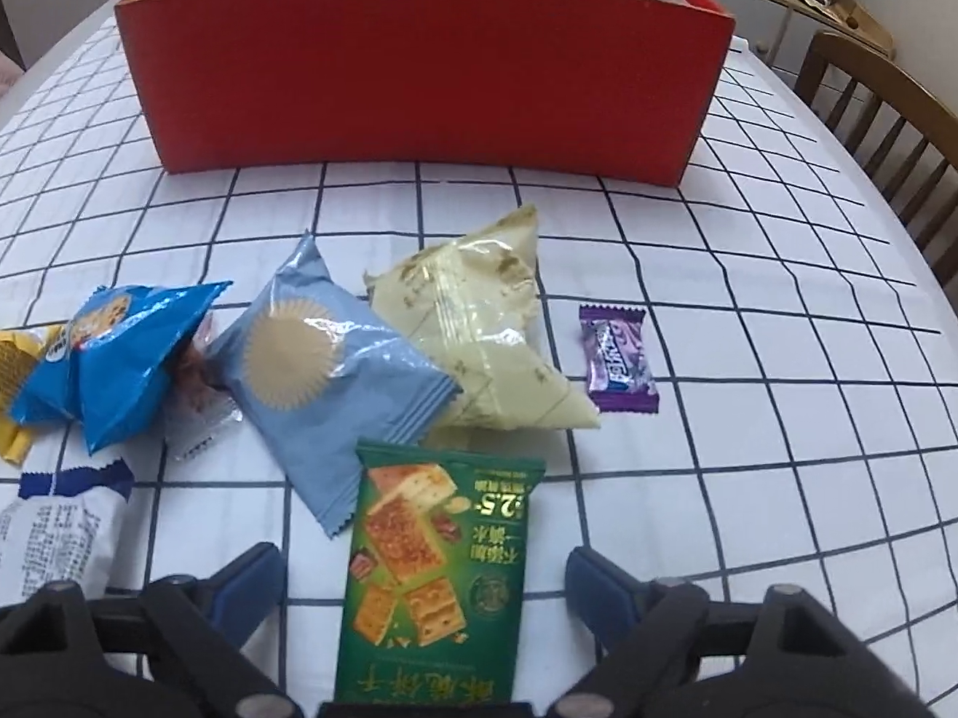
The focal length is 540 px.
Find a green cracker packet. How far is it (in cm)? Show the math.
Location: (431, 572)
Edge pixels: (348, 571), (523, 589)
Size in the image = √((523 - 348)² + (589 - 571)²) = 176 px
Real size ≈ 4.2 cm
Depth = focal length × real size / size in the image = 540 × 4.2 / 176 = 12.9 cm
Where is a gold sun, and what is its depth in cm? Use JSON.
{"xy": [322, 375], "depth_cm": 16.1}
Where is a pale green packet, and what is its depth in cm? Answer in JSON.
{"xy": [482, 324], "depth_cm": 15.8}
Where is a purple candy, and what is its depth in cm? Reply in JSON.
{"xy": [618, 361], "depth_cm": 18.6}
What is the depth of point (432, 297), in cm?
16.4
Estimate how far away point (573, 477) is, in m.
0.175
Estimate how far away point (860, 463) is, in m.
0.179
